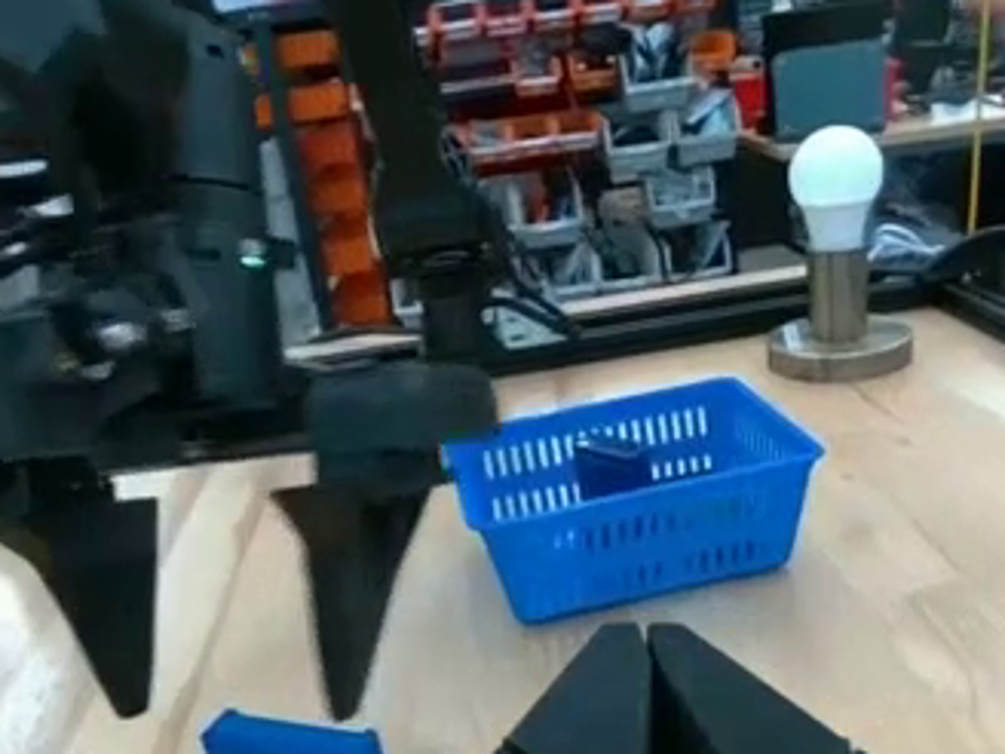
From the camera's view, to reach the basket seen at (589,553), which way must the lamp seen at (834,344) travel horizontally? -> left
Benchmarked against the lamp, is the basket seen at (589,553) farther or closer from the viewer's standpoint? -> closer
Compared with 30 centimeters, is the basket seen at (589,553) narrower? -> yes
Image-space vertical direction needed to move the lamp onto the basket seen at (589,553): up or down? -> down
